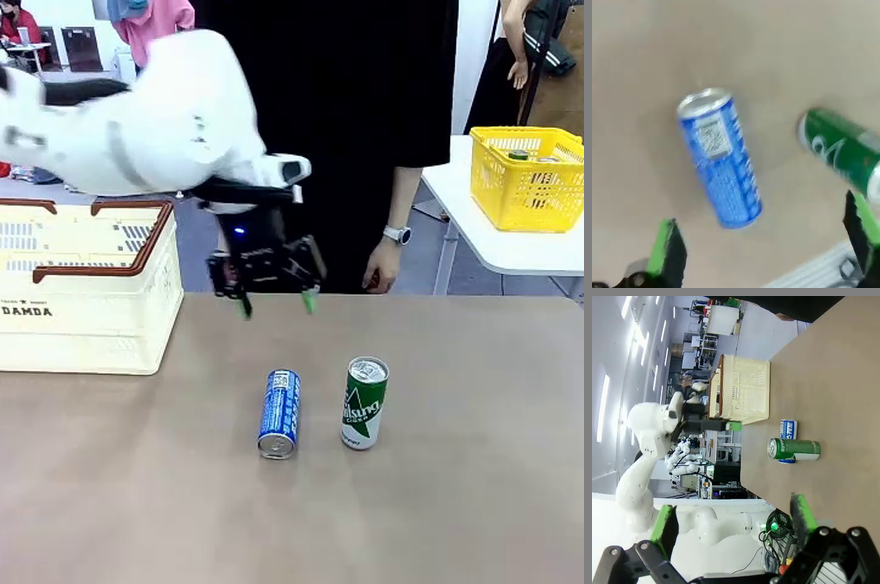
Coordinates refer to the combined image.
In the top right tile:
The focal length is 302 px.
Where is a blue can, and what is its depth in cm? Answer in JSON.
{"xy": [720, 159], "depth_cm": 26.7}
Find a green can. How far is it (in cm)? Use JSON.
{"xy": [857, 159], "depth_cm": 24.0}
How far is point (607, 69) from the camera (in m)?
0.26
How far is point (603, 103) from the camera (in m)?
0.27
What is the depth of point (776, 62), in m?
0.31
